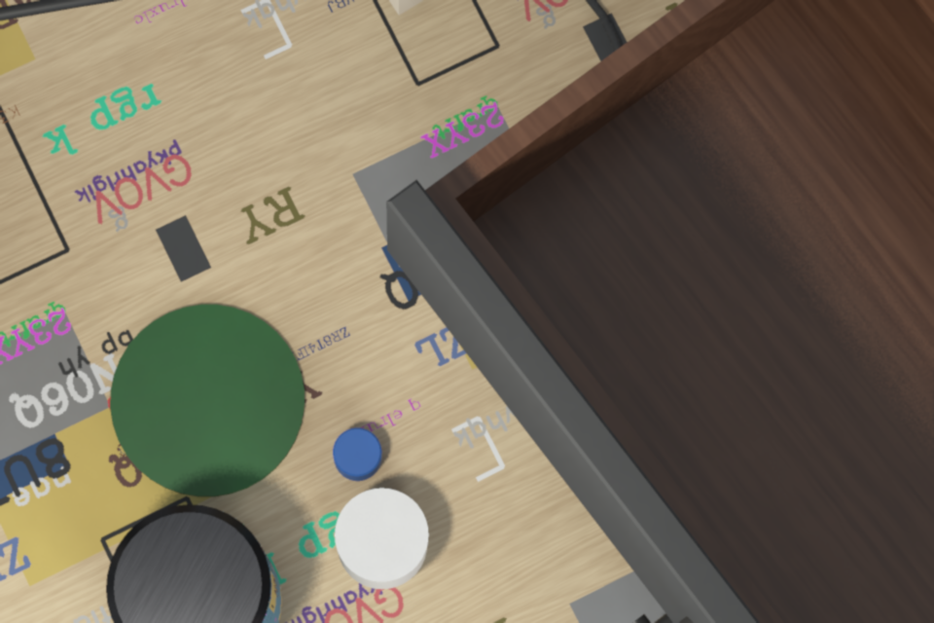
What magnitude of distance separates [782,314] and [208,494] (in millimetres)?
444

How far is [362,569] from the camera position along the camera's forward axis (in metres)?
1.149

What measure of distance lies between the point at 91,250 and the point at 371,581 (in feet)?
0.739

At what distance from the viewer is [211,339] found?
1.210 m

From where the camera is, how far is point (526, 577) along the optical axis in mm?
1196

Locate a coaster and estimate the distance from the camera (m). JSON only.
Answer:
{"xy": [207, 400], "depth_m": 1.204}

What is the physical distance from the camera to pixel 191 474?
1.197 meters

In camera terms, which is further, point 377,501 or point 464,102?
point 464,102

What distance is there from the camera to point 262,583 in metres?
1.082

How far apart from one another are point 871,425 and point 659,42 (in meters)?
0.152

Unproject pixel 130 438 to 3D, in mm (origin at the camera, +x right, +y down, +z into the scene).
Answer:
(-167, 63, 1200)

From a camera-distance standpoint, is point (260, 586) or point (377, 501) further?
point (377, 501)

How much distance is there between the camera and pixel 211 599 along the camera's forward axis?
1080mm

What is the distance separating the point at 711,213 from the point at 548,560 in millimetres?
397

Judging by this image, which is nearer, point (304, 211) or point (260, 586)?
point (260, 586)

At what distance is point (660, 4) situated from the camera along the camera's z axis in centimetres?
125.5

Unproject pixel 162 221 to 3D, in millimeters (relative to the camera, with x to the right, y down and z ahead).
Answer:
(-154, -46, 1225)

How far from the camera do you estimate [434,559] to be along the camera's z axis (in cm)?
119.6
